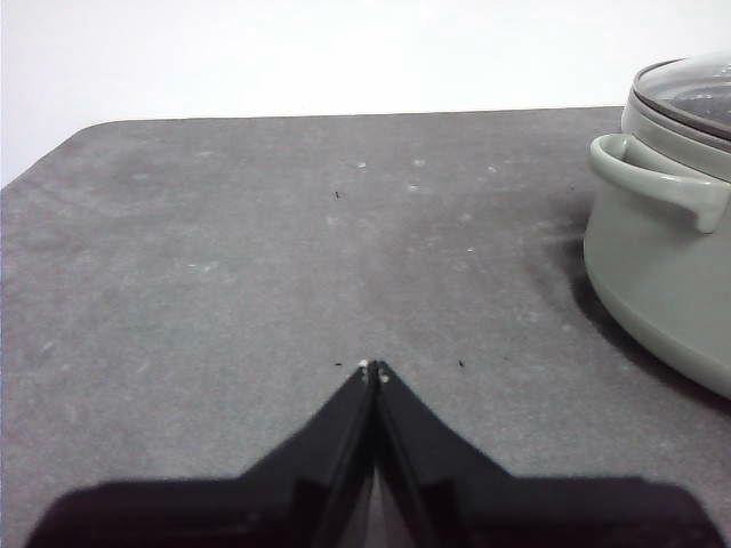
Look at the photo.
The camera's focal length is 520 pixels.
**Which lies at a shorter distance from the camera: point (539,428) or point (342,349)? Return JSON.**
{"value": "point (539,428)"}

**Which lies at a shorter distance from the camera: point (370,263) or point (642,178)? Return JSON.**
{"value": "point (642,178)"}

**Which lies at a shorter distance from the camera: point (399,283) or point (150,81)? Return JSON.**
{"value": "point (399,283)"}

